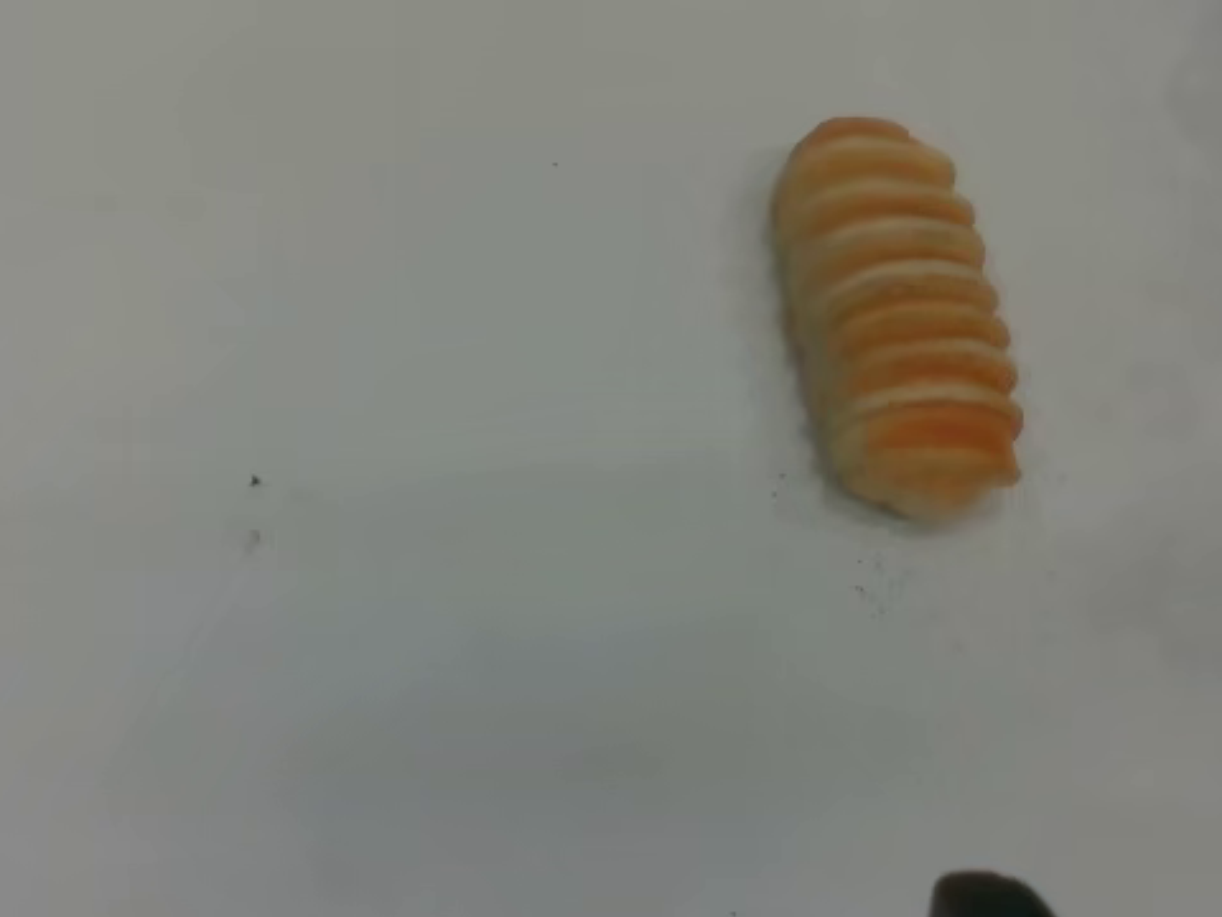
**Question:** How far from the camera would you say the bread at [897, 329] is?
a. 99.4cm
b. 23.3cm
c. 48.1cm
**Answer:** c. 48.1cm

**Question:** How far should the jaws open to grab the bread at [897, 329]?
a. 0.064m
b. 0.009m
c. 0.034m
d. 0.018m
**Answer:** a. 0.064m

